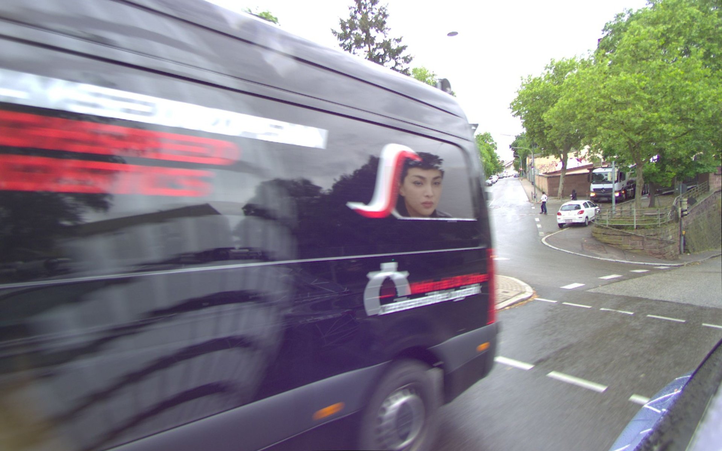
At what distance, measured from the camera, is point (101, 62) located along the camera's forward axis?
54.0 inches

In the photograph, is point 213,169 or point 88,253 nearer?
point 88,253

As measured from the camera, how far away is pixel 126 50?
1425 millimetres

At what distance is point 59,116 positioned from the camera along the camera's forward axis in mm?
1301

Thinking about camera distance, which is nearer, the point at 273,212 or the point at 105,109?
the point at 105,109

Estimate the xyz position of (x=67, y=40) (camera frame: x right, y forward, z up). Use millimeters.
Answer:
(-1016, 1313, 613)

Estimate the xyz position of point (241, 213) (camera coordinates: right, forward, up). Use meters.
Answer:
(-0.50, 1.64, 0.03)

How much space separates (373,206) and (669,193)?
1649 inches

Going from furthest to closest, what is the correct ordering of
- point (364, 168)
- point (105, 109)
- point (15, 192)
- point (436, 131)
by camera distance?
point (436, 131), point (364, 168), point (105, 109), point (15, 192)

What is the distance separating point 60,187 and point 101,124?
0.88ft

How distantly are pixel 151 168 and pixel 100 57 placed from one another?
1.36 ft

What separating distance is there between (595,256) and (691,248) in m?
12.7

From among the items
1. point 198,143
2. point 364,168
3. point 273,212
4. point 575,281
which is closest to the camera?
point 198,143

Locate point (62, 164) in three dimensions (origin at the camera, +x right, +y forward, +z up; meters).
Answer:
(-0.99, 1.26, 0.18)

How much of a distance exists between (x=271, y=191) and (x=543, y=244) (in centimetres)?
2025

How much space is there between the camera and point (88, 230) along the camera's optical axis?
4.13 feet

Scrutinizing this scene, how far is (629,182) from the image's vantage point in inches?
1318

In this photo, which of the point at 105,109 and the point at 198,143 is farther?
the point at 198,143

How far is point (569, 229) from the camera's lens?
2167cm

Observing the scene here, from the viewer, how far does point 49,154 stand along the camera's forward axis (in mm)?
1248

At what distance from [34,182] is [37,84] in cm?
31

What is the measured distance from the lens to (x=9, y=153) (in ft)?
3.81

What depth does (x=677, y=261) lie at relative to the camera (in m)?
16.6
